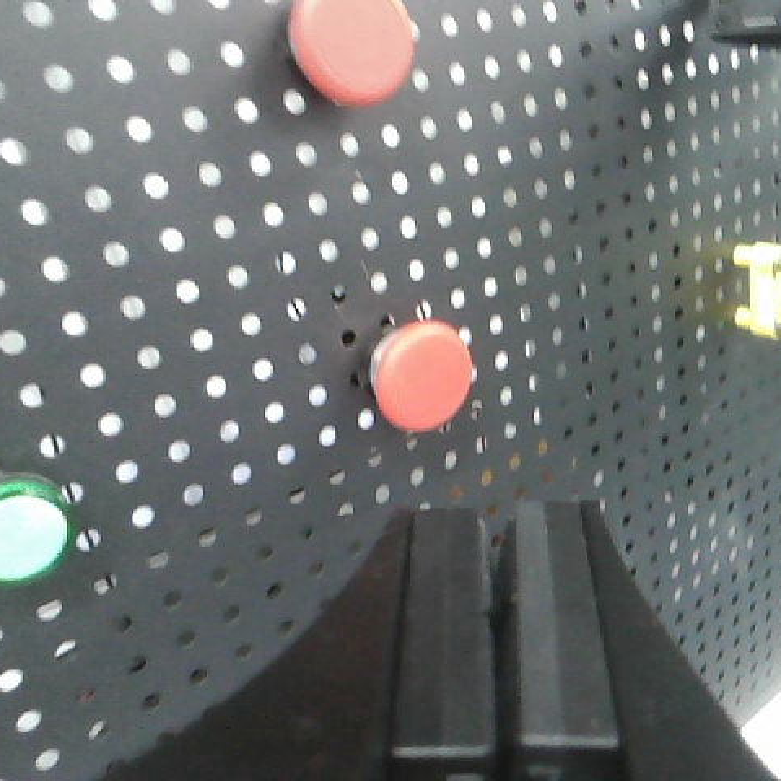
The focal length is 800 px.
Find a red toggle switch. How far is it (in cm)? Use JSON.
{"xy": [352, 44], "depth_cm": 24.0}
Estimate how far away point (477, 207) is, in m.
0.314
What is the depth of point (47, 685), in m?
0.253
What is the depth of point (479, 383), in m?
0.330
